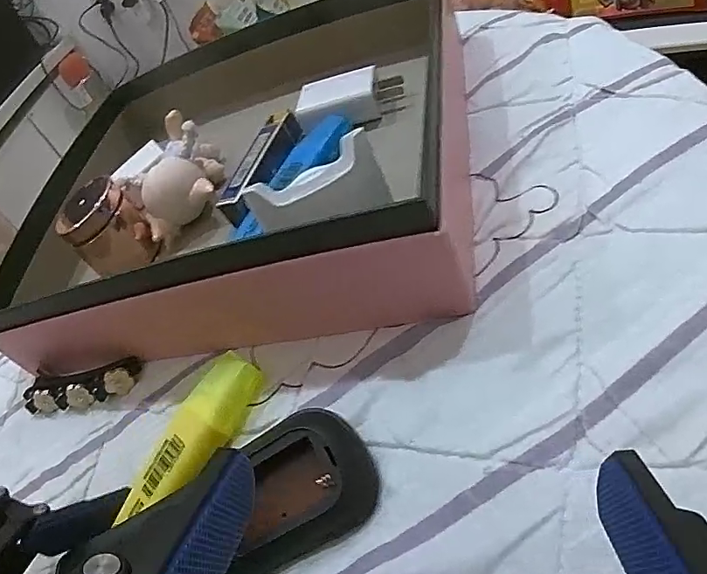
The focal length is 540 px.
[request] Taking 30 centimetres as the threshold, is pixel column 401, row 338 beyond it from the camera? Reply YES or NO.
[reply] NO
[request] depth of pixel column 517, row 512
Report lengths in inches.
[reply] Somewhere near 6 inches.
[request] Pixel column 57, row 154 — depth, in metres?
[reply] About 1.14 metres from the camera.
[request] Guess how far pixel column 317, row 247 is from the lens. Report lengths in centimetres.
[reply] Close to 19 centimetres.
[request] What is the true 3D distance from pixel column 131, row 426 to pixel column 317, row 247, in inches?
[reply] Around 5 inches, point to point.
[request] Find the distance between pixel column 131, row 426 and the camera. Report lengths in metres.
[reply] The camera is 0.24 metres from pixel column 131, row 426.
